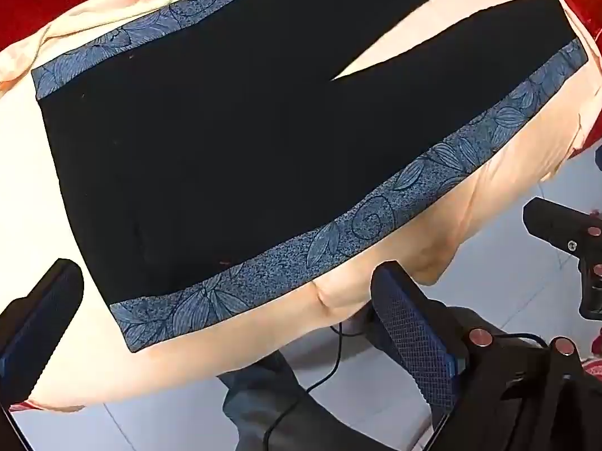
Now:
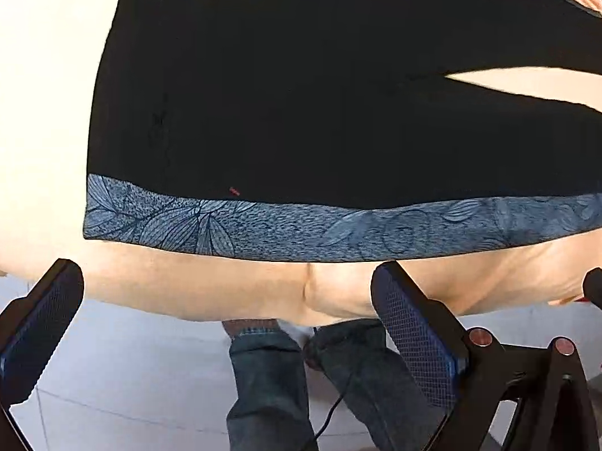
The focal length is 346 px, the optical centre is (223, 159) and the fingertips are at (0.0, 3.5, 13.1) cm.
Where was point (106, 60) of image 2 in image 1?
[70, 209]
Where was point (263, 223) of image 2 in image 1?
[257, 275]
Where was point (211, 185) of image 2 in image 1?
[203, 267]
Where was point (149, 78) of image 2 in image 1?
[111, 208]
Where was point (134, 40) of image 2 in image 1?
[82, 182]
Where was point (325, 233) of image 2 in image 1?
[307, 256]
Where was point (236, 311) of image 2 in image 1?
[277, 342]
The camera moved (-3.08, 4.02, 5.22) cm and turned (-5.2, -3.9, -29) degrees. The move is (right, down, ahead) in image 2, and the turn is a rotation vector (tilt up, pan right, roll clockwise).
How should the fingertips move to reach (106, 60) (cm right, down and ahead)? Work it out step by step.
In image 1: (70, 209)
Lens distortion: too large to triangulate
Estimated depth ≈ 32.4 cm
Right of the camera ≈ -11.7 cm
Down from the camera ≈ -10.0 cm
From the fingertips = (right, down, depth) - fingertips = (-11.7, -10.0, 32.4) - (0.0, 3.5, 13.1) = (-11.7, -13.5, 19.3) cm
If I closed now, would that point be between the fingertips? no
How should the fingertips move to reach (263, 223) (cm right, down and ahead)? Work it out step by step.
In image 1: (257, 275)
Lens distortion: too large to triangulate
Estimated depth ≈ 28.9 cm
Right of the camera ≈ 3.4 cm
Down from the camera ≈ 5.5 cm
From the fingertips = (right, down, depth) - fingertips = (3.4, 5.5, 28.9) - (0.0, 3.5, 13.1) = (3.4, 2.0, 15.8) cm
If I closed now, would that point be between the fingertips? no
